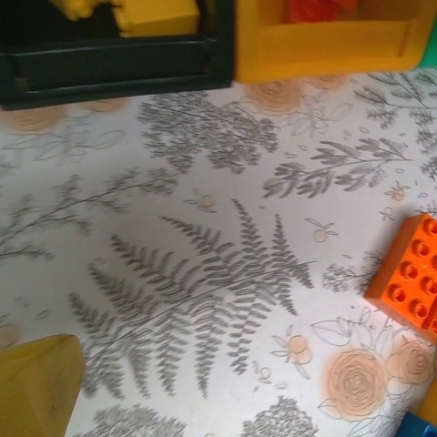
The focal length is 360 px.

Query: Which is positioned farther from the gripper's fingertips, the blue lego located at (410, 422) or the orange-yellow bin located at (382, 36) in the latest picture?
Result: the orange-yellow bin
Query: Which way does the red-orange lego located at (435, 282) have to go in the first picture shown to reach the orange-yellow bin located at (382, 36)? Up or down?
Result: up
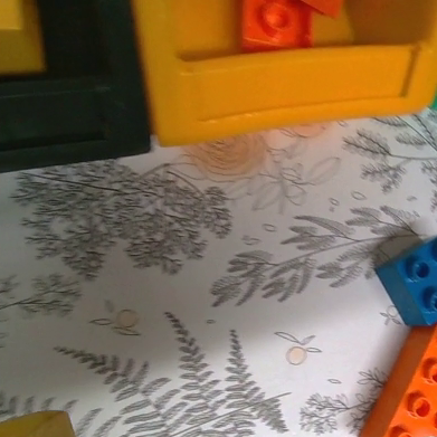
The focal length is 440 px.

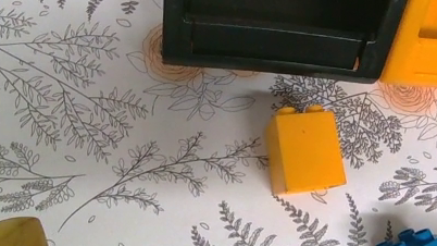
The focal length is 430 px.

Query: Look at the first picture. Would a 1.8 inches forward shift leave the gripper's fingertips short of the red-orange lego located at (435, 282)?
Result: yes
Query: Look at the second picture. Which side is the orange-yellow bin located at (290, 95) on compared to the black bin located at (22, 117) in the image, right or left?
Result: right
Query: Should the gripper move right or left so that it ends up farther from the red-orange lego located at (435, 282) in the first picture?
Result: left
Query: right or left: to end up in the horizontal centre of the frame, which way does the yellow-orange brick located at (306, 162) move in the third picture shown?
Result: left
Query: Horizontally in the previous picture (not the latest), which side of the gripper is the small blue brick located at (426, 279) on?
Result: right
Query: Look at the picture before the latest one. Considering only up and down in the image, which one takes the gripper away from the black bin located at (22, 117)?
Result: down
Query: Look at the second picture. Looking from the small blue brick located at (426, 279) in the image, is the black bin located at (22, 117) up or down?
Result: up
